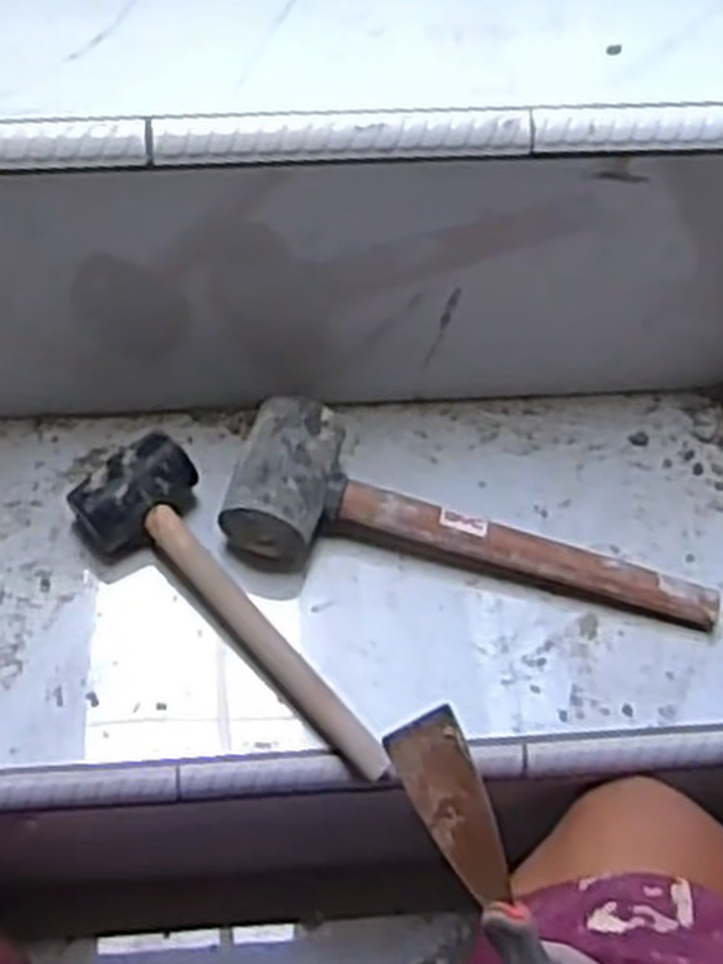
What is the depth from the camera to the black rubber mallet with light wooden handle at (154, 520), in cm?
68.5
